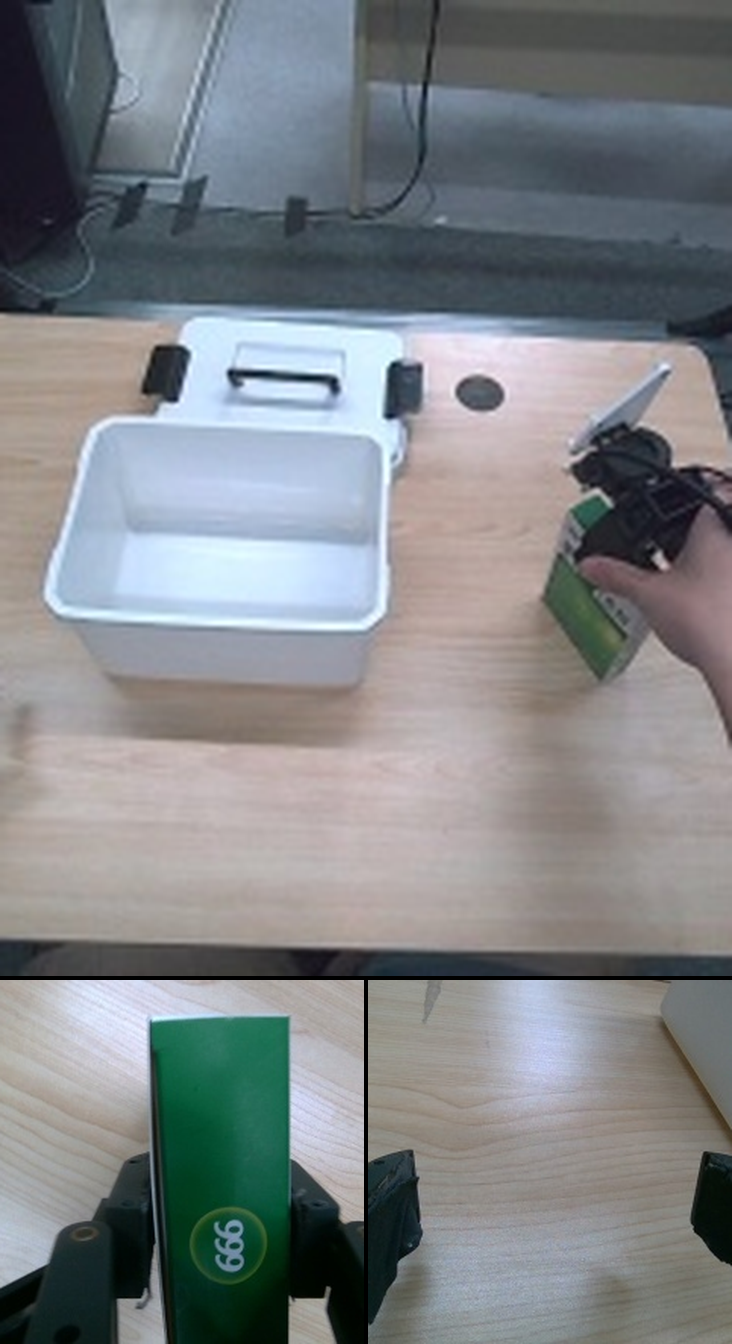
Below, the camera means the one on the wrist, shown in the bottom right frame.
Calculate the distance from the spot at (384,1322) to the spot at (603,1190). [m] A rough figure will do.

~0.11 m

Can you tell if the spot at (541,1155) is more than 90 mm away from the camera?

yep

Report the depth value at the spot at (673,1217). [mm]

~171 mm

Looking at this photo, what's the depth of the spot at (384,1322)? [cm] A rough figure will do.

~11 cm

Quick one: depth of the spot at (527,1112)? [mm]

~192 mm

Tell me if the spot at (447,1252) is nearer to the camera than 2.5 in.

nope

